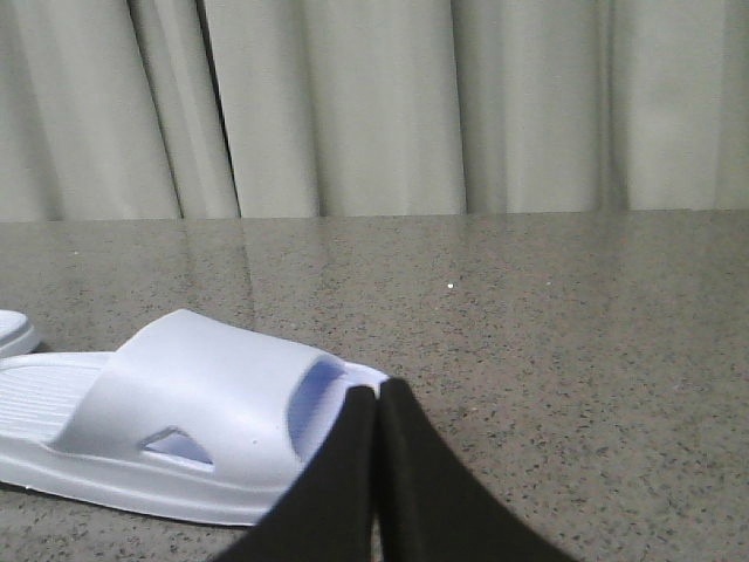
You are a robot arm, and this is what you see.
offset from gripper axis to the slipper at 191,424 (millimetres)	left 74; down 67
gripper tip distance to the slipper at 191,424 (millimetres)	137
